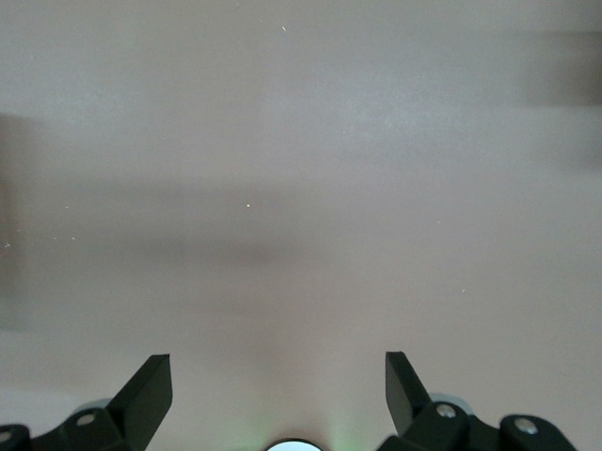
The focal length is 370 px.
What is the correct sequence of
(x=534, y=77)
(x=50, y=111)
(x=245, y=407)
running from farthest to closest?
1. (x=245, y=407)
2. (x=50, y=111)
3. (x=534, y=77)

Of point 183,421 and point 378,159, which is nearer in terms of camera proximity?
point 378,159

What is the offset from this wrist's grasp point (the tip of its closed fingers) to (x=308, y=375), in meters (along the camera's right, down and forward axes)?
(0.021, 0.214, 0.504)

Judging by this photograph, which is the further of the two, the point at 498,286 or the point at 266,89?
the point at 498,286

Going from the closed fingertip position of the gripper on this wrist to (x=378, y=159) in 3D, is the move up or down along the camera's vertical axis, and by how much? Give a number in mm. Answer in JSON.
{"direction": "up", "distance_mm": 167}

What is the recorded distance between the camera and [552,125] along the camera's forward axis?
1.804 feet

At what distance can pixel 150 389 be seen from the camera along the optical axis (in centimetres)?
12.8

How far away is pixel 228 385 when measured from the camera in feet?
2.236

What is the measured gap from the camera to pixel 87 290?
650 mm

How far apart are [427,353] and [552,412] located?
26.4 cm

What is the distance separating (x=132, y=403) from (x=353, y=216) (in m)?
0.507

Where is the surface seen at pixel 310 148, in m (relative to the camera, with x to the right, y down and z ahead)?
(0.012, -0.123, 0.576)

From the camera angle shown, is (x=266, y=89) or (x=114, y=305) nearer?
(x=266, y=89)

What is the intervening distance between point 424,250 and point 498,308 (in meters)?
0.169

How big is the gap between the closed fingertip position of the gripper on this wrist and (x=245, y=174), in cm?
45.7

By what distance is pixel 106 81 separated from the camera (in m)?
0.565

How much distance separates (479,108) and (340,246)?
11.87 inches

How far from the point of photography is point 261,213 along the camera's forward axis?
60.3cm

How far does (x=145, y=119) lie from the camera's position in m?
0.576

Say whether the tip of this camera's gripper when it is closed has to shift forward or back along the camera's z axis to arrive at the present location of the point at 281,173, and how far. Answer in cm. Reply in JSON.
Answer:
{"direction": "forward", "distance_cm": 42.3}

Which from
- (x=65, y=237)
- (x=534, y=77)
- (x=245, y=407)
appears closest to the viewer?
(x=534, y=77)

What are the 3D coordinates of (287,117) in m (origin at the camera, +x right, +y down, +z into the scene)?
(-0.025, -0.170, 0.567)

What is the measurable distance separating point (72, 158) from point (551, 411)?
3.126 feet

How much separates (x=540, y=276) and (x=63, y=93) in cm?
83.3

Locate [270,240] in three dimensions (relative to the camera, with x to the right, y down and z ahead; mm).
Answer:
(-55, 22, 612)

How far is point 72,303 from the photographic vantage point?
65.7 centimetres

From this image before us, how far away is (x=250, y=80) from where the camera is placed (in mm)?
557
